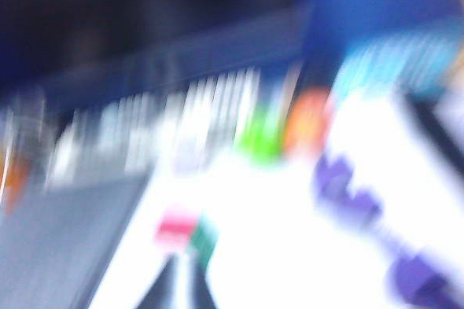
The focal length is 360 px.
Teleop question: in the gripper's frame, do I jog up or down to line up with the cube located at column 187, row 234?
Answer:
down
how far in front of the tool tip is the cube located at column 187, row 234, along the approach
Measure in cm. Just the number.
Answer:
21.6
